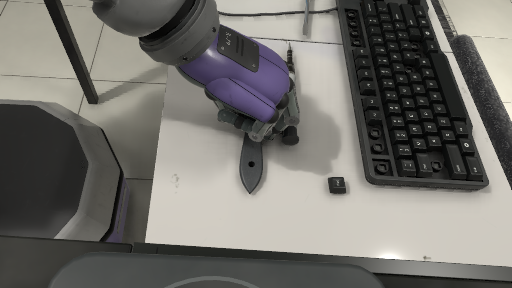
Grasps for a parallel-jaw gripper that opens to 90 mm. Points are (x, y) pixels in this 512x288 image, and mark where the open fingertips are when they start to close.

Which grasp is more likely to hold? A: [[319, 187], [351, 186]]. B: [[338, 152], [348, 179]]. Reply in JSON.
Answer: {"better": "A", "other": "misses"}

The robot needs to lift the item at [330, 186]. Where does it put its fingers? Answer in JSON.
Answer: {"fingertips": [[318, 186], [353, 186]]}

